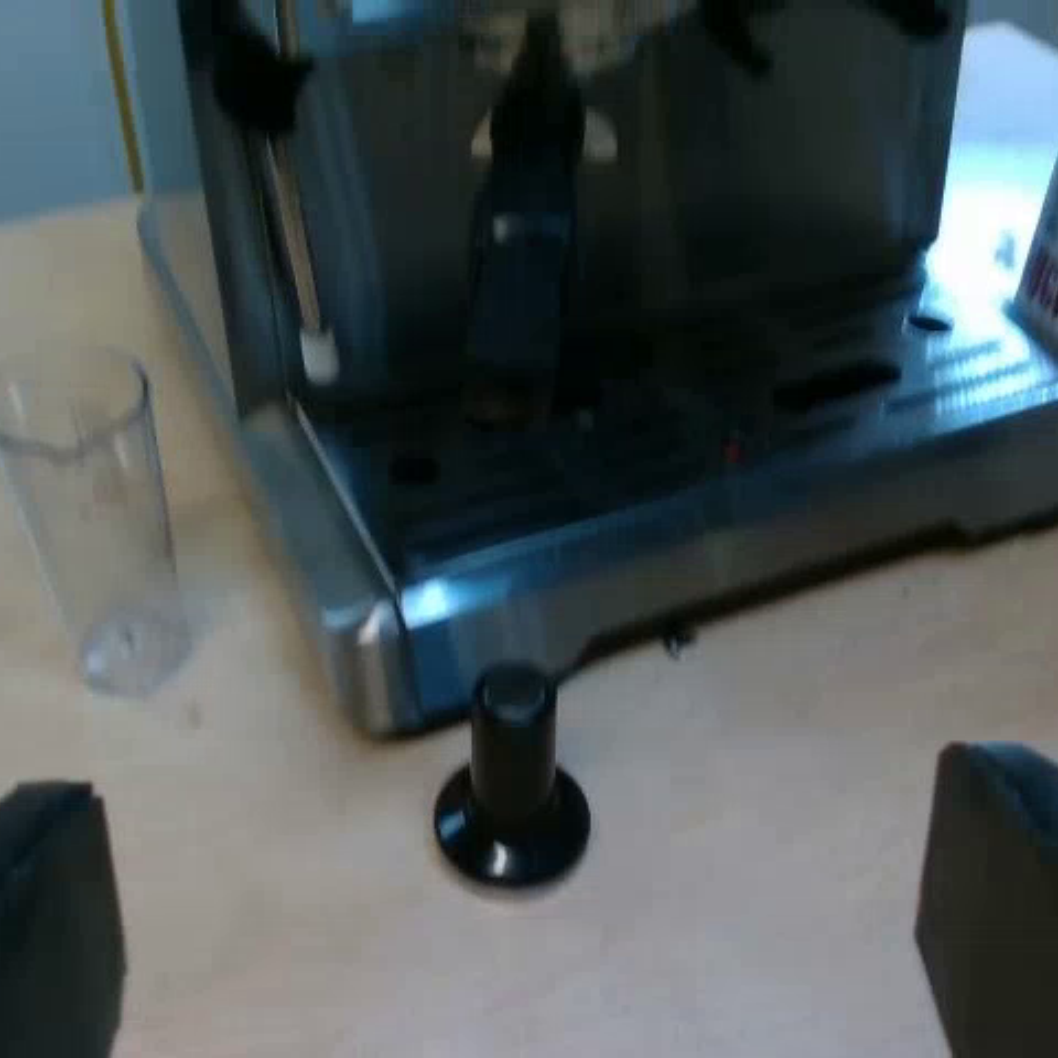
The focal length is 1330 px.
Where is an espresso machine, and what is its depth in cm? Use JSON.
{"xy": [583, 347], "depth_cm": 52.7}
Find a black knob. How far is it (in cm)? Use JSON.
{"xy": [510, 814], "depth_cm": 40.5}
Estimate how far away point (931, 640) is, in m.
0.490
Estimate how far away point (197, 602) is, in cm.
50.4
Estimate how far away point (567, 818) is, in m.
0.421
